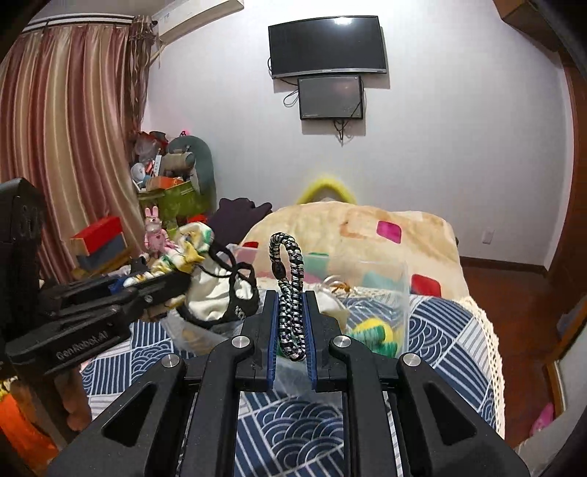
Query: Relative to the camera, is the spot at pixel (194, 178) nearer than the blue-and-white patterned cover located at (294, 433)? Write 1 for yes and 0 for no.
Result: 0
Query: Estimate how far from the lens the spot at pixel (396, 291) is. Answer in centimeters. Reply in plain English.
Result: The distance from the camera to the spot at pixel (396, 291) is 26.2 cm.
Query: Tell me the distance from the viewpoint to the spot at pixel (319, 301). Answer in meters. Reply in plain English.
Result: The estimated depth of the spot at pixel (319, 301) from the camera is 0.219 m.
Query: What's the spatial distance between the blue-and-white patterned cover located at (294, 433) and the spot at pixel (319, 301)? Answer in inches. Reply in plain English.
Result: The straight-line distance between the blue-and-white patterned cover located at (294, 433) and the spot at pixel (319, 301) is 5.3 in.
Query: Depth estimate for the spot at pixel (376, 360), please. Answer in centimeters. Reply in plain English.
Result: The spot at pixel (376, 360) appears at a camera distance of 7.1 cm.
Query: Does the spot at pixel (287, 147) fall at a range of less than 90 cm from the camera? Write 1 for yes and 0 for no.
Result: 0
